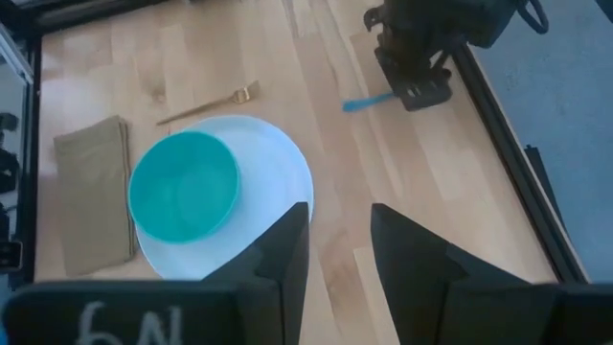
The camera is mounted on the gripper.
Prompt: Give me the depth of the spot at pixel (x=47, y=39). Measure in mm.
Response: The camera is 607 millimeters from the spot at pixel (x=47, y=39).

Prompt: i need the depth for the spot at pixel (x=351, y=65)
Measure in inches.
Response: I'd estimate 20.5 inches.

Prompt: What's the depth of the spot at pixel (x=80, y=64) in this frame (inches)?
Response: 22.8 inches, roughly.

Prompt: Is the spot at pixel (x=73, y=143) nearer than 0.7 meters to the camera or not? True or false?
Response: true

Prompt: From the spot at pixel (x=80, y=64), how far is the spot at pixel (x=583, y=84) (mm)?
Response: 1791 millimeters

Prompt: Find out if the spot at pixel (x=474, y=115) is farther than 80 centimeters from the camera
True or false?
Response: false

